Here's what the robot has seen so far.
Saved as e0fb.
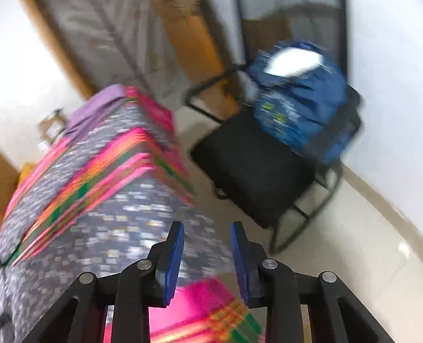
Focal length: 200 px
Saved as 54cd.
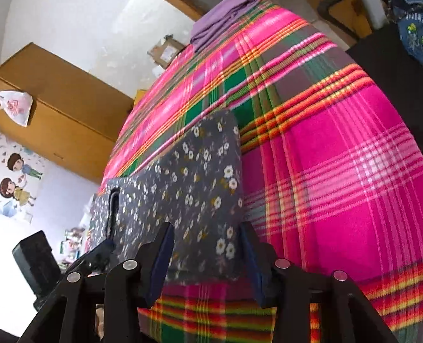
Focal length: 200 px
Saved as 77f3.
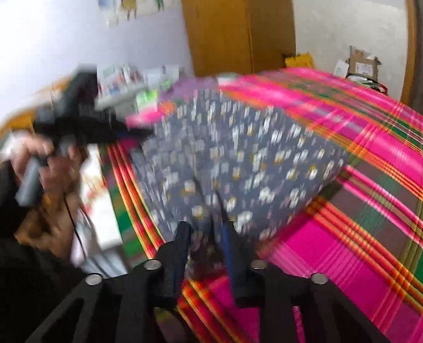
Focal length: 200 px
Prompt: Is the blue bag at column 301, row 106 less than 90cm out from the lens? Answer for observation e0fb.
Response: yep

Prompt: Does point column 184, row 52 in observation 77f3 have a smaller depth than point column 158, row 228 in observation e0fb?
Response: nope

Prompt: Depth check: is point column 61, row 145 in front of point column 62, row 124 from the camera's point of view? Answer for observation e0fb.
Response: yep

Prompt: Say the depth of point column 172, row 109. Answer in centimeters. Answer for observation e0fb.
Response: approx. 186.7cm

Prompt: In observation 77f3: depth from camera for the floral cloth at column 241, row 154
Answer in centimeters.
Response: approx. 19.8cm

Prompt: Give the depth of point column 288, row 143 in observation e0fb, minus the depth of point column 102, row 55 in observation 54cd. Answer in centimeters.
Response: -78.2cm

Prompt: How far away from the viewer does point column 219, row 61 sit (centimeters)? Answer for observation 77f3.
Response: approx. 133.7cm

